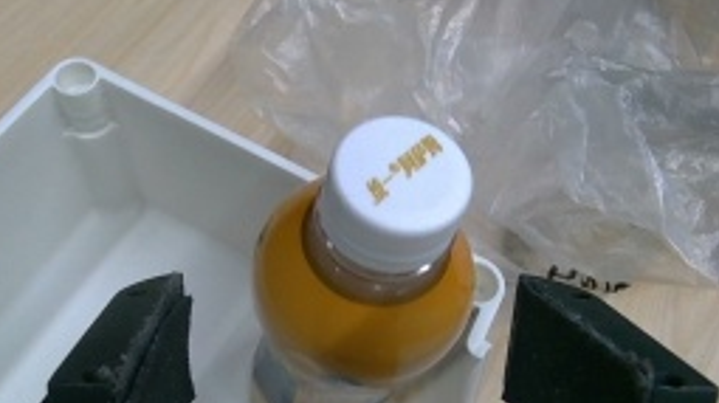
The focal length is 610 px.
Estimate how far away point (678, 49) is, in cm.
35.2
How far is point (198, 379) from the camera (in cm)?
27.2
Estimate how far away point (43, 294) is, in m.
0.28
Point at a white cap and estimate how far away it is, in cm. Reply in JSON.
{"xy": [393, 201], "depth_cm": 12.1}
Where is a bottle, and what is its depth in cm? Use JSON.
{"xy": [365, 263], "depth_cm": 13.1}
